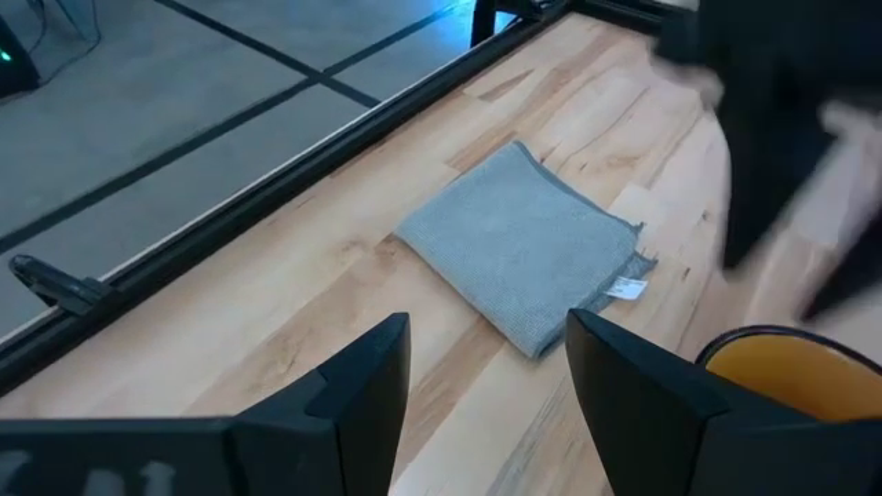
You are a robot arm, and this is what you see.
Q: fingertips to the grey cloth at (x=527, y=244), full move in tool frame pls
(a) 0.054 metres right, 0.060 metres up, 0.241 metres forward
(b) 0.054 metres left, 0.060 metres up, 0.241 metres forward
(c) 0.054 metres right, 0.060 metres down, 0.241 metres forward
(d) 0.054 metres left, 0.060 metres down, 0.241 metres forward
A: c
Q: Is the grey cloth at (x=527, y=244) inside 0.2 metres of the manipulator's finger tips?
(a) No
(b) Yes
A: a
